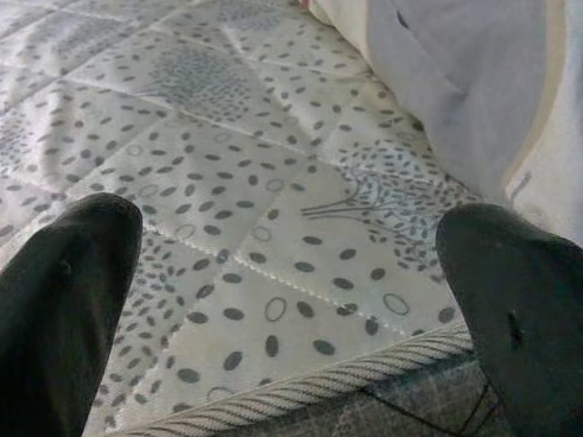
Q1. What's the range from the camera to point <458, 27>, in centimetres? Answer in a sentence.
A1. In camera coordinates, point <458, 27> has a depth of 23 cm.

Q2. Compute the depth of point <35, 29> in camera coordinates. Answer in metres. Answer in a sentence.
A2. Measured from the camera, point <35, 29> is 0.40 m away.

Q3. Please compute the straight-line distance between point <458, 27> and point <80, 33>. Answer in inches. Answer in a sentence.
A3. The distance from point <458, 27> to point <80, 33> is 12 in.

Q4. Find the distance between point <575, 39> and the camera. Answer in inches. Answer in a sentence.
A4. The camera sees point <575, 39> at a depth of 7 in.

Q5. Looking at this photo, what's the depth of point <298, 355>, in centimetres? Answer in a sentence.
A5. Looking through the camera, point <298, 355> is about 19 cm away.

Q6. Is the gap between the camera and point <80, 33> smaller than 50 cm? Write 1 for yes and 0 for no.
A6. 1

